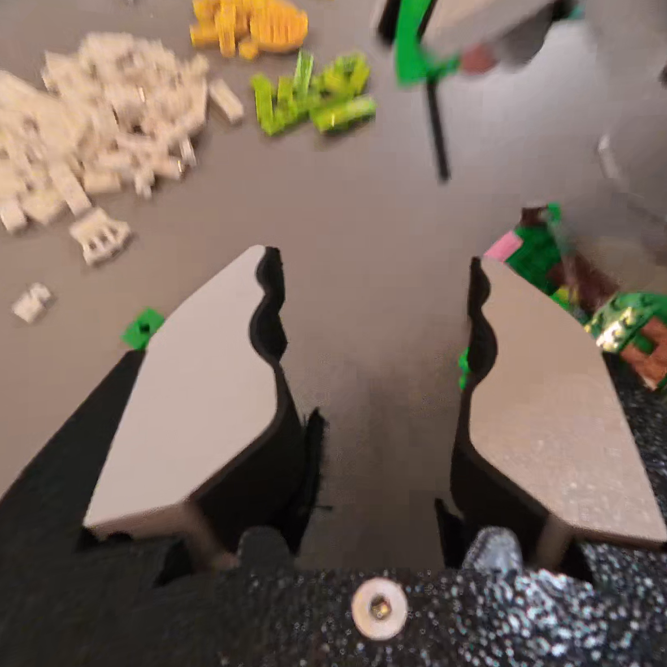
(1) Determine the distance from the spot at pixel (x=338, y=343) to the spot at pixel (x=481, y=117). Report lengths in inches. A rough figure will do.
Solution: 6 inches
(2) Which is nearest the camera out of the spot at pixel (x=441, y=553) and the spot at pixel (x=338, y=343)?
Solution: the spot at pixel (x=441, y=553)
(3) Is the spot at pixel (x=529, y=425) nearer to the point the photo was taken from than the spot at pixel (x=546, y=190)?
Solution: yep
